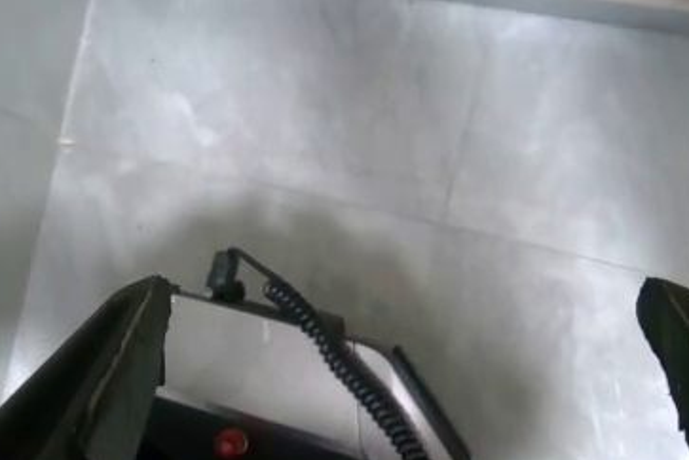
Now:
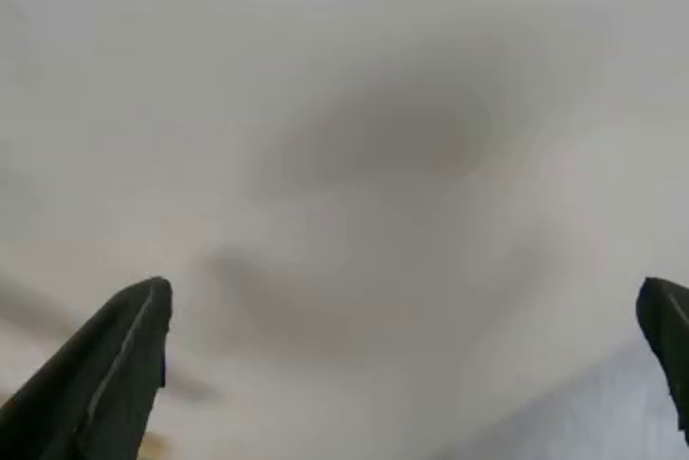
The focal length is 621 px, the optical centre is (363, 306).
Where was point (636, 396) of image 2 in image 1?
[687, 147]
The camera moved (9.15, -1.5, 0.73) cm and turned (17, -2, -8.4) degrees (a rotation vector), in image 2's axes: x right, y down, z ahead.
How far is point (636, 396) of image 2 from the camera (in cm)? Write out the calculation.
Match in image 1: (687, 147)
Lens distortion: small
Without the rotation = (687, 147) rotated by (-17, 2, 8.4) degrees = (715, 383)
Disparity in x = 715 - 636 = 79 px
Pixels from centre = 715 - 363 = 352 px
Depth = (focal length × move right - pixels from centre × move ahead) / disparity = (621 × 9.15 - 352 × 0.73) / 79 = (5682.15 - 256.96) / 79 = 5425.19 / 79 = 68.7 cm
